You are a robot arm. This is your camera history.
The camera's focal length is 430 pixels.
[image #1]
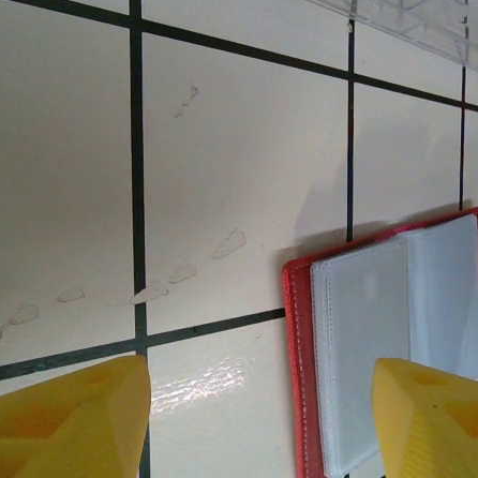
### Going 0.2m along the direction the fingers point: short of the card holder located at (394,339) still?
no

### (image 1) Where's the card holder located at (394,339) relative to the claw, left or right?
right

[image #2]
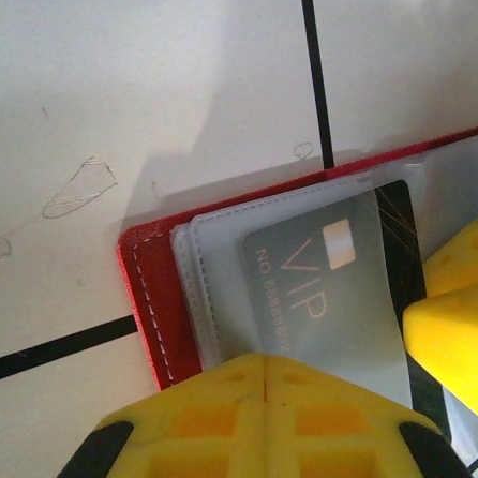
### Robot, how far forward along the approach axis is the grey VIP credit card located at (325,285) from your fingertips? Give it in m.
~0.018m

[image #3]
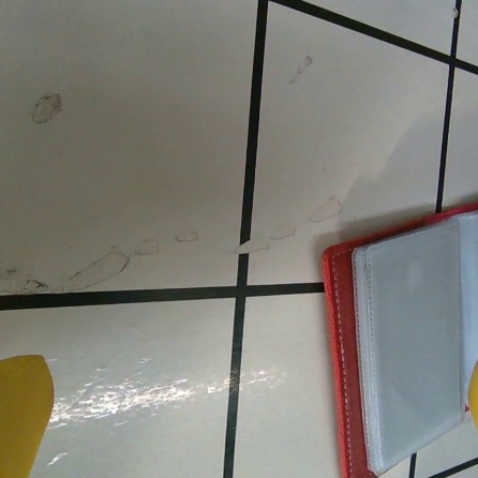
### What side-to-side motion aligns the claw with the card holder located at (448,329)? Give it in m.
right 0.085m

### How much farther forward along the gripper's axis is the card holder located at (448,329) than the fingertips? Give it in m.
~0.079m

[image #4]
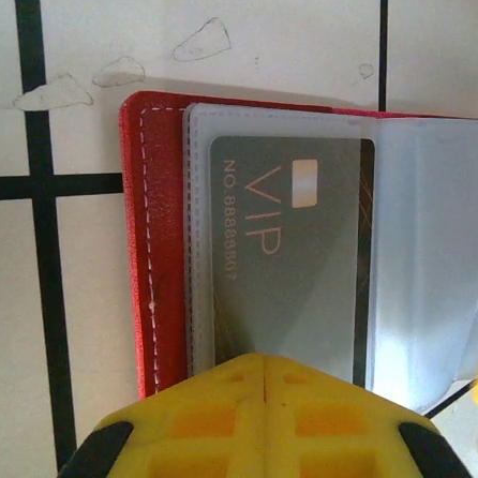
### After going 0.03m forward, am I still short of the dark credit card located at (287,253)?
no

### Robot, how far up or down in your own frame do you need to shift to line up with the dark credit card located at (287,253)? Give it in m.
up 0.023m

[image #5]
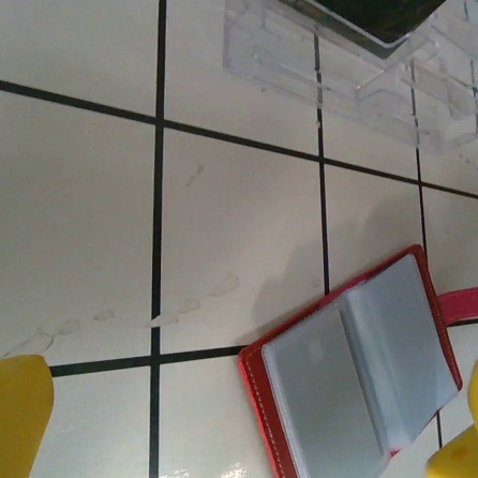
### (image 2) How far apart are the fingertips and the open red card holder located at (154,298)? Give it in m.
~0.029m

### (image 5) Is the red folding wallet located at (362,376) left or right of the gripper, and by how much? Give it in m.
right 0.057m

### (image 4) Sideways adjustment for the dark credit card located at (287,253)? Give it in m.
right 0.006m

